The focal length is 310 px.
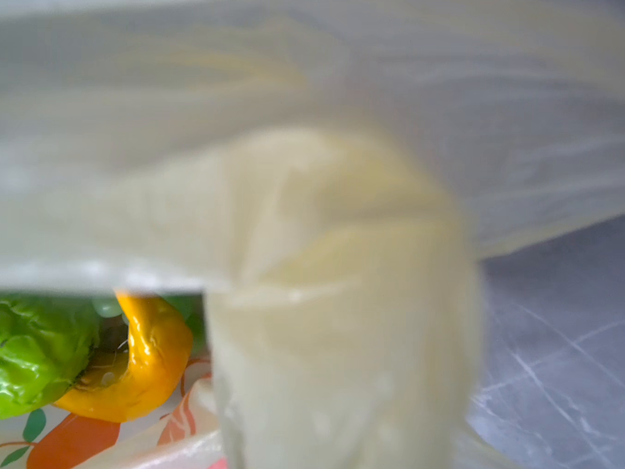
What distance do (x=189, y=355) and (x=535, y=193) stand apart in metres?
0.178

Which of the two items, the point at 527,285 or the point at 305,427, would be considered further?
the point at 527,285

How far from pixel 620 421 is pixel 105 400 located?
0.236 meters

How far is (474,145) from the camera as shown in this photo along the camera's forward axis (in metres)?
0.151

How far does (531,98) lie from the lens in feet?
0.477

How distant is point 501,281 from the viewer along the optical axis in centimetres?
15.1

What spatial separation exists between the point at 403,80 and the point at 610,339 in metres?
0.141

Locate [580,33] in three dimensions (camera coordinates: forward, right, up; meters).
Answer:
(0.141, 0.116, 0.083)

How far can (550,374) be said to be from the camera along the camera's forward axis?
0.149 metres

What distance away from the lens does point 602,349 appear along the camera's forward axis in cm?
14.4

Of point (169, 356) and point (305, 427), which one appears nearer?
point (305, 427)

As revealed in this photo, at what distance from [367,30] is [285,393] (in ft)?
0.541

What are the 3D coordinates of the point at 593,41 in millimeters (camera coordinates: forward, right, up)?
(140, 121, 79)

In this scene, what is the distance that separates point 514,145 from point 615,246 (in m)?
0.057

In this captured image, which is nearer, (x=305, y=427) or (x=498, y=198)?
(x=305, y=427)

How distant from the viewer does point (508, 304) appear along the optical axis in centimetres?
15.1

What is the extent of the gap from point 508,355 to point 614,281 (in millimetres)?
52

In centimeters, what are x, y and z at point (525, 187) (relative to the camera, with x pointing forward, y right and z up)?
(14.7, 9.6, 2.0)

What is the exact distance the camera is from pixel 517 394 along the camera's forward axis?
152 millimetres

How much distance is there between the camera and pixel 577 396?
14.7 cm

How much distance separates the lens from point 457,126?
0.497 ft
